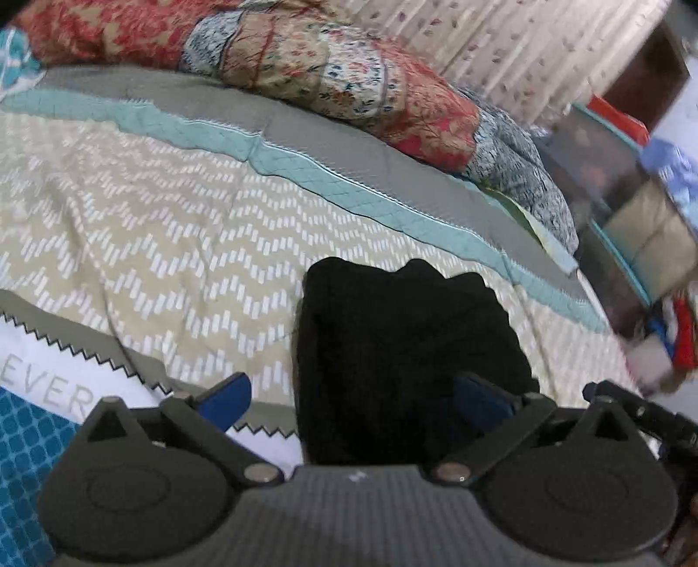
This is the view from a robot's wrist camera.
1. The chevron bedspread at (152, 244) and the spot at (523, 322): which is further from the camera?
spot at (523, 322)
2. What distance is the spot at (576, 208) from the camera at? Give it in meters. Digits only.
0.957
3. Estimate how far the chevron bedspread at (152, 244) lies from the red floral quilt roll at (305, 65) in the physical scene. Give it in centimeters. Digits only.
45.1
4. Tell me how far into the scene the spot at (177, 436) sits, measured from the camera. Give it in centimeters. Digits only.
7.5
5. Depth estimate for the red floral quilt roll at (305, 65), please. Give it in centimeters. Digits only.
45.4
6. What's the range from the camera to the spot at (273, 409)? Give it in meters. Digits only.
0.184
